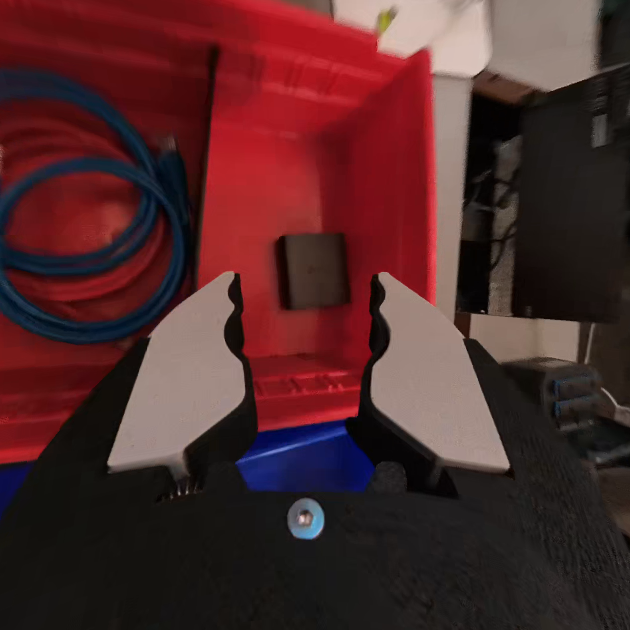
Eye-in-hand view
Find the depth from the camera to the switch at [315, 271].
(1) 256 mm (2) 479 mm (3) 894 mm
1
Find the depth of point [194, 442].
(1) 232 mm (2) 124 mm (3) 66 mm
3
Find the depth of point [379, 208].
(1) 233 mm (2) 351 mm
1
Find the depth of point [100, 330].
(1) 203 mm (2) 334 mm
1
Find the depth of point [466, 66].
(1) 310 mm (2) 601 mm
1
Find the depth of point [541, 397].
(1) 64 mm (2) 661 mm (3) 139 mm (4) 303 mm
4
